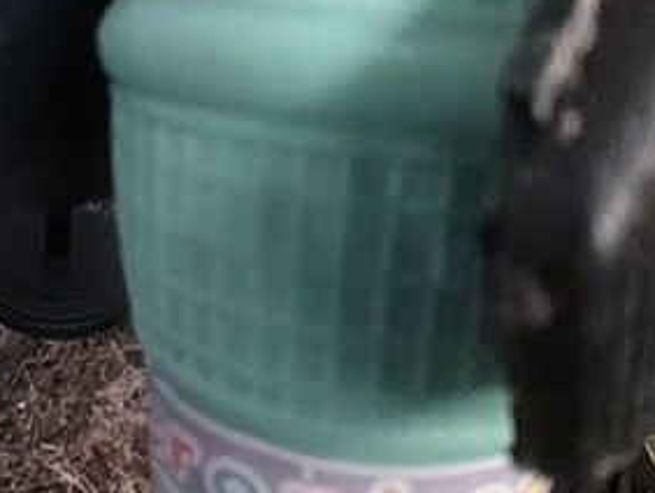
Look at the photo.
What depth would a depth sensor at the camera report for point x=82, y=291? Use a full sentence. -> Measured from the camera, point x=82, y=291 is 47.7 centimeters away.
For this image, is the camera closer to point x=105, y=424 or not, when compared with point x=444, y=210? -> no
Is it point x=54, y=289 or point x=42, y=463 that's farther from the camera? Use a full sentence. -> From the camera's viewpoint, the farther of point x=54, y=289 and point x=42, y=463 is point x=54, y=289.
How far away does point x=105, y=177 sit from the point where this was shot? Use a full sentence. -> Seen from the camera, point x=105, y=177 lies at a depth of 6.7 centimeters.
Point x=87, y=3: less than 10 centimeters from camera? -> yes
Between point x=42, y=463 and point x=54, y=289, how far is it? Use a full sentence. -> The distance from point x=54, y=289 to point x=42, y=463 is 11.7 centimeters.
